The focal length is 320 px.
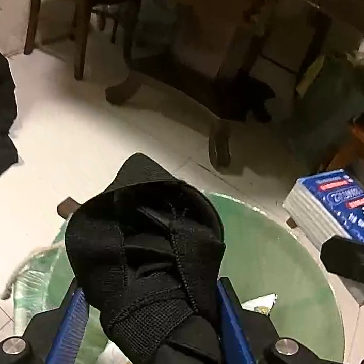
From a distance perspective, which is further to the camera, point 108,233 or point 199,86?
point 199,86

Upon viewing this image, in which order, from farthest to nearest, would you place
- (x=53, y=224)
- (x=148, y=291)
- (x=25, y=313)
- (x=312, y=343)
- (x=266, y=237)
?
1. (x=53, y=224)
2. (x=266, y=237)
3. (x=312, y=343)
4. (x=25, y=313)
5. (x=148, y=291)

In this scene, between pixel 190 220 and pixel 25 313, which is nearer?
pixel 190 220

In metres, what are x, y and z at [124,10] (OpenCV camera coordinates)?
(-0.272, -0.879, 1.433)

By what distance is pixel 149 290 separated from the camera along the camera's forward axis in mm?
96

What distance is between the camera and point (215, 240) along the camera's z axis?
0.356 feet

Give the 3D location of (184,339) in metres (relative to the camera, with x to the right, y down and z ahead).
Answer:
(0.001, 0.047, 0.087)

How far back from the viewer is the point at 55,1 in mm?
1413

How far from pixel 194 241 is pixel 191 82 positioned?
3.581ft

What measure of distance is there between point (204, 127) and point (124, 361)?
1.11 meters

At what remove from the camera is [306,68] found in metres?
1.50

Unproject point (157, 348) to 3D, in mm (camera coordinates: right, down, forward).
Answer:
(-7, 50, 86)

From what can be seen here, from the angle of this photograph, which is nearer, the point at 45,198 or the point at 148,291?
the point at 148,291

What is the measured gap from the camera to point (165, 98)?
54.19 inches

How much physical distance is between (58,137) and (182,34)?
23.30 inches

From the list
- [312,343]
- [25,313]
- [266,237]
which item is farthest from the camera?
[266,237]

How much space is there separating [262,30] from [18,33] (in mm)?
1288

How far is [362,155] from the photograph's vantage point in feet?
2.52

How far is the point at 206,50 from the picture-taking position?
1.09 m

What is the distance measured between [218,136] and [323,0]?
0.65m

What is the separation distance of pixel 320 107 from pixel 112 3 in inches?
40.90

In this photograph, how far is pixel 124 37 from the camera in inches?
60.97

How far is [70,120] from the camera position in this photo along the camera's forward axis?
111.9 cm
